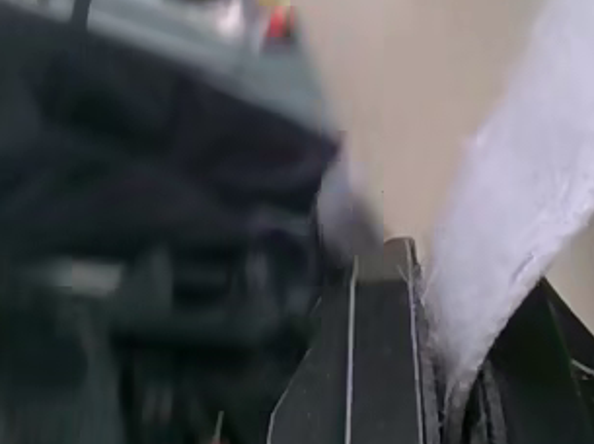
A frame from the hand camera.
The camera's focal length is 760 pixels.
> Given 50 centimeters, is the spot at column 6, row 26 nearer the camera than that? Return a boolean.
False
> What's the distance to the spot at column 297, row 419 from the camera position?
6.6 centimeters.
> Need depth of the spot at column 515, row 365 from the camera.
6.5 centimeters.
> depth of the spot at column 394, row 415
6.3 centimeters.
> camera to the spot at column 505, row 372 distance pls
6.5 centimeters.
